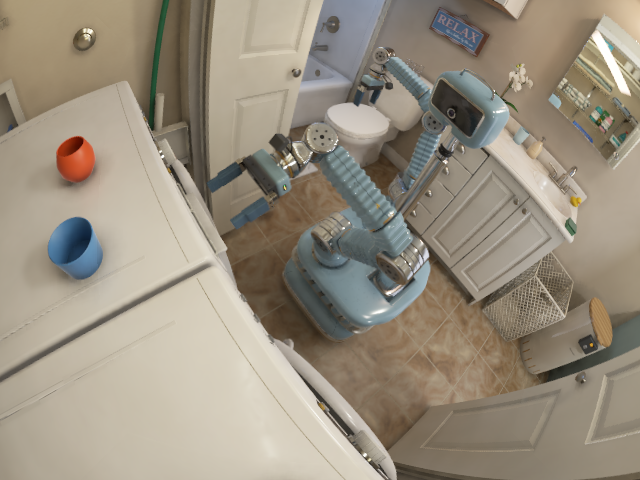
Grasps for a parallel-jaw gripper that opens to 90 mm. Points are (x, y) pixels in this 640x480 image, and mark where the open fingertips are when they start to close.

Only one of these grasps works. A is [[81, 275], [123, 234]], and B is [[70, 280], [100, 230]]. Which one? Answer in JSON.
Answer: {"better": "B", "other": "finger_hits_object"}

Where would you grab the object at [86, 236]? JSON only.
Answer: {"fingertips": [[58, 271], [98, 231]]}

